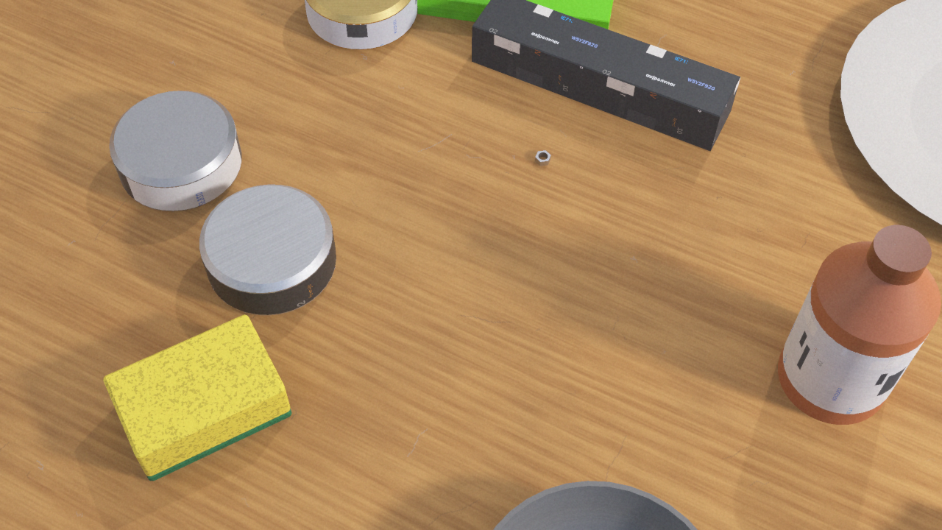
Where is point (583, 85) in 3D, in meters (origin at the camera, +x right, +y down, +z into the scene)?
(0.081, -0.129, 0.841)

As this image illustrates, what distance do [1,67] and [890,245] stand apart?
64.0cm

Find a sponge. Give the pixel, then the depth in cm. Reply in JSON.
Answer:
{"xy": [198, 397], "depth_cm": 68.3}

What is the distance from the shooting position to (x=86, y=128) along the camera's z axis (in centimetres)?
84.2

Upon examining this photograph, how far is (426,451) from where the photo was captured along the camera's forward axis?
70.4cm

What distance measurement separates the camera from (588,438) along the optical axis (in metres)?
0.709

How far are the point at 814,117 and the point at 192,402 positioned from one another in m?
0.482

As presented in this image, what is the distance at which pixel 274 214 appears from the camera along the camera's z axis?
29.82 inches

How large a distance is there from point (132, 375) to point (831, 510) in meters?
0.417

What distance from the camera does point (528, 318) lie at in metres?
0.756

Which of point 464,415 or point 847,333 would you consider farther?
point 464,415

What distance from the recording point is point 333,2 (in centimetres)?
86.5

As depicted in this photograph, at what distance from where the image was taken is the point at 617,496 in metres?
0.651

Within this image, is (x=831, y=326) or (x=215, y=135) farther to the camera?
(x=215, y=135)

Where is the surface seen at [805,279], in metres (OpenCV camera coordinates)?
(0.220, 0.009, 0.774)

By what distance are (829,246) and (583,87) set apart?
204 millimetres

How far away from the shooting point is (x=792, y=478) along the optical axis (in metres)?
0.695

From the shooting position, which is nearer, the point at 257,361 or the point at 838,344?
the point at 838,344
